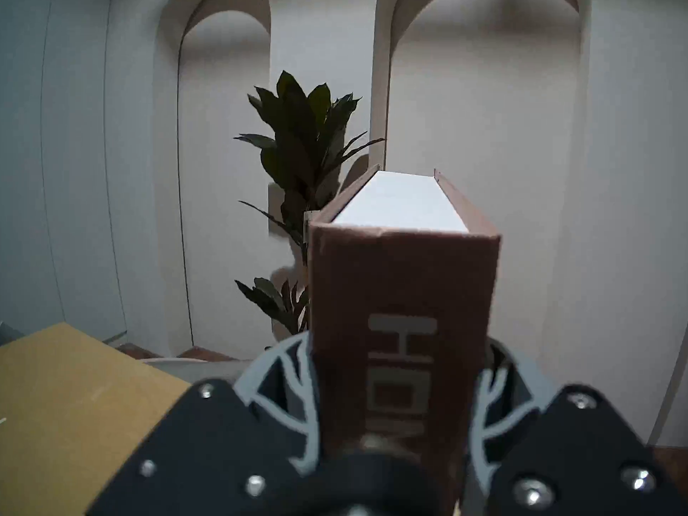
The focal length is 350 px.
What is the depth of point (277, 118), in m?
1.13
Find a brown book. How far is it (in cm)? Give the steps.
Position in the image: (404, 253)
Edge pixels: (311, 325), (486, 345)
Size in pixels = √((486 − 311)² + (345 − 325)²) = 176 px
True size ≈ 4.4 cm
Distance = focal length × true size ÷ size in pixels = 350 × 4.4 ÷ 176 = 8.8 cm
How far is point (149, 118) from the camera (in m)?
1.71
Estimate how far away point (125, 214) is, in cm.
187.9
